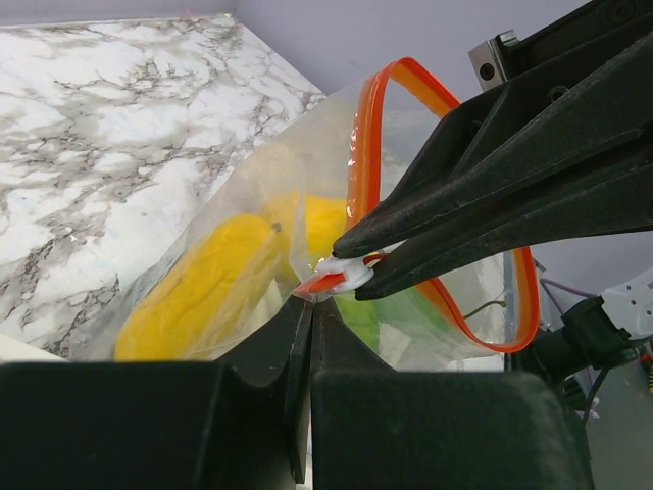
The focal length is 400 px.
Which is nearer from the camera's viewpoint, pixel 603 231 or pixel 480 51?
pixel 603 231

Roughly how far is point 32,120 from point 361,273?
39.0cm

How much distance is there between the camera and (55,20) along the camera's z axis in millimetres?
467

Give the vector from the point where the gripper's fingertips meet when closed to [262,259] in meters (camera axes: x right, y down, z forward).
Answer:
(-0.028, -0.014, 0.060)

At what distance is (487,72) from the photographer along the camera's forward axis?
15.0cm

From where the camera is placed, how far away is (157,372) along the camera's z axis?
0.034 m

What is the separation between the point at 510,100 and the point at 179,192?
0.353 meters

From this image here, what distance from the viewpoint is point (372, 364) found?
7.9cm

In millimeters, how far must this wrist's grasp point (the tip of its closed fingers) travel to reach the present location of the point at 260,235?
78

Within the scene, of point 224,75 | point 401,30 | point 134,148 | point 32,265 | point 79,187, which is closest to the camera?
point 32,265

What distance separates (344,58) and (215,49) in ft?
0.833

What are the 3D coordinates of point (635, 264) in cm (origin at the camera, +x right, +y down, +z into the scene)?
(60.1, 2.9, 77.6)

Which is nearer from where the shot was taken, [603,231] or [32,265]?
[603,231]

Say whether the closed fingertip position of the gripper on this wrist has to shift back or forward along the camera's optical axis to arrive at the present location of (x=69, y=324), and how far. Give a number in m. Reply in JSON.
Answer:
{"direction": "forward", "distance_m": 0.126}

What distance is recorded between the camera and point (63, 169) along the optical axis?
1.143 feet

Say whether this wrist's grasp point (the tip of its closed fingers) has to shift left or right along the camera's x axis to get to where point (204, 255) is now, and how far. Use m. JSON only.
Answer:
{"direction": "left", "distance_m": 0.064}

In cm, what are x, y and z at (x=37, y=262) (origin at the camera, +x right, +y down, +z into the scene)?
(-21.3, 0.9, 28.8)

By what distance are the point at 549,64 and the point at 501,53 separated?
0.029 m

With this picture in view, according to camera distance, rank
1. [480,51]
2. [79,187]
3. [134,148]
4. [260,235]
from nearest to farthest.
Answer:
1. [480,51]
2. [260,235]
3. [79,187]
4. [134,148]

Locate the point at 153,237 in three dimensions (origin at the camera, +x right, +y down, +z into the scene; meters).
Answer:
(-0.158, -0.011, 0.358)

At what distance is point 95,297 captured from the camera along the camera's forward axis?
297mm

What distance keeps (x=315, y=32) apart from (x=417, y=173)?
0.748m

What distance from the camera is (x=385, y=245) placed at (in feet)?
0.371

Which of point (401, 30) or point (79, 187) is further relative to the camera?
point (401, 30)

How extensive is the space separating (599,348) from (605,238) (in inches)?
14.12

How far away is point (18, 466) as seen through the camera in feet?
0.095

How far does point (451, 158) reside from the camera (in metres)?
0.140
